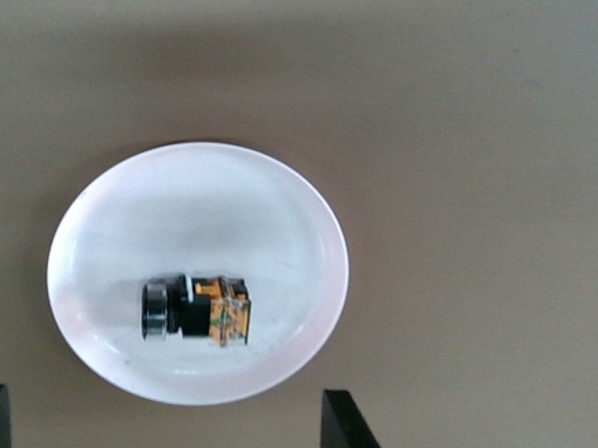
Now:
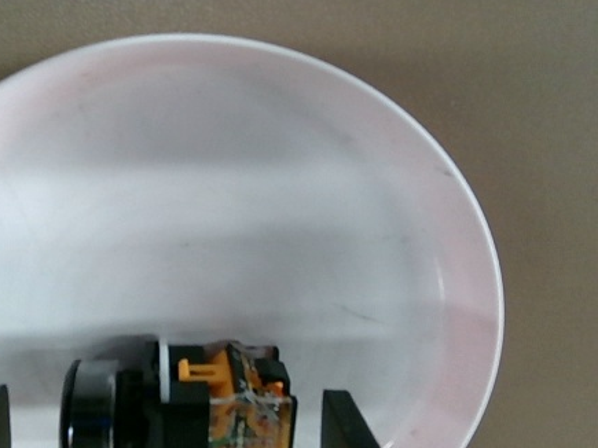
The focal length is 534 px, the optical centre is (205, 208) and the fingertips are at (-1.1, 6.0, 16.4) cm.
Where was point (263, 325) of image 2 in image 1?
[236, 267]
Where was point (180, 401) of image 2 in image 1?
[196, 302]
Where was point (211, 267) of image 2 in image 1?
[211, 239]
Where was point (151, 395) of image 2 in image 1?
[183, 298]
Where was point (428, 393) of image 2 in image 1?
[318, 303]
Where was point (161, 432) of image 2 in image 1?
[188, 315]
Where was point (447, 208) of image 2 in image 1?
[324, 219]
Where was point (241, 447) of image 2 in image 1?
[225, 323]
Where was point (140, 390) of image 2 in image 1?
[178, 296]
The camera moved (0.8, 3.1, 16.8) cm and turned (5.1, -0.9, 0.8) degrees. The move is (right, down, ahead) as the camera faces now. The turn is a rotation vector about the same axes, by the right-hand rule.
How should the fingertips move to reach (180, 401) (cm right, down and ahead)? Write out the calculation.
Same point in image 1: (196, 302)
Lens distortion: small
With the camera's turn undone = (196, 302) rotated by (-5.1, 0.9, -0.8) degrees = (206, 352)
Shift in y = 352 - 401 = -49 px
Pixels from centre = 352 - 208 = 144 px
Depth = (focal length × move down - pixels from centre × move ahead) / shift = (534 × 3.1 - 144 × 16.8) / (-49) = (1655.4 - 2419.2) / (-49) = -763.8 / (-49) = 15.6 cm
Right of the camera = (x - centre x) × depth / focal length = (180 - 205) × 15.6 / 534 = -0.7 cm
Down from the camera = (y - centre y) × depth / focal length = (401 - 208) × 15.6 / 534 = 5.6 cm
From the fingertips = (right, down, depth) - fingertips = (-0.7, 5.6, 15.6) - (-1.1, 6.0, 16.4) = (0.4, -0.4, -0.8) cm
Between the fingers? yes
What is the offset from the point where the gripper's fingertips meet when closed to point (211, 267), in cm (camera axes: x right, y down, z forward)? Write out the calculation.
Same point in image 1: (211, 239)
Lens distortion: small
With the camera's turn undone = (211, 239) rotated by (-5.1, 0.9, -0.8) degrees = (220, 287)
Shift in y = 287 - 267 = 20 px
Pixels from centre = 287 - 208 = 79 px
Depth = (focal length × move down - pixels from centre × move ahead) / shift = (534 × 3.1 - 79 × 16.8) / 20 = (1655.4 - 1327.2) / 20 = 328.2 / 20 = 16.4 cm
Right of the camera = (x - centre x) × depth / focal length = (211 - 205) × 16.4 / 534 = 0.2 cm
Down from the camera = (y - centre y) × depth / focal length = (267 - 208) × 16.4 / 534 = 1.8 cm
From the fingertips = (right, down, depth) - fingertips = (0.2, 1.8, 16.4) - (-1.1, 6.0, 16.4) = (1.3, -4.2, 0.0) cm
Between the fingers? no
